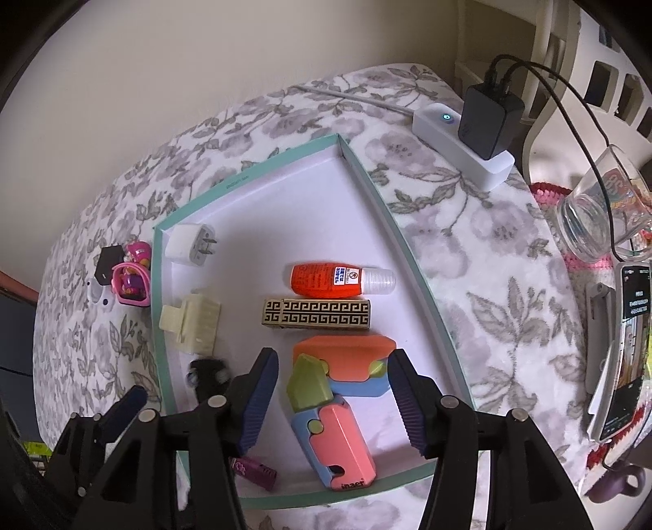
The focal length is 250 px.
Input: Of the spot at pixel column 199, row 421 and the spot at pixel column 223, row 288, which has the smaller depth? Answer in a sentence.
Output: Between the spot at pixel column 199, row 421 and the spot at pixel column 223, row 288, the one that comes first in depth is the spot at pixel column 199, row 421.
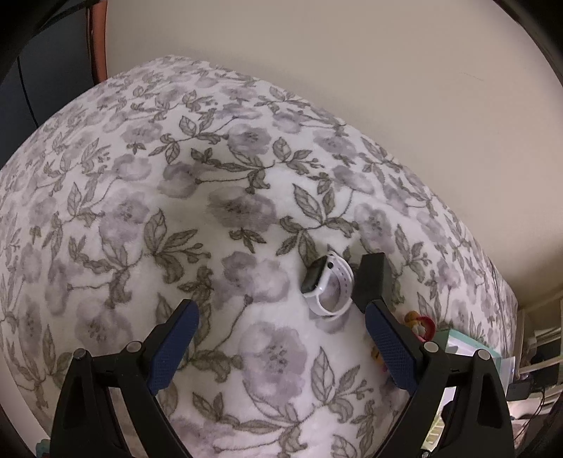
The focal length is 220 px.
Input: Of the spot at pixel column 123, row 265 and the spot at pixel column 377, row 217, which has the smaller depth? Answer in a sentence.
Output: Between the spot at pixel column 123, row 265 and the spot at pixel column 377, row 217, the one that comes first in depth is the spot at pixel column 123, row 265.
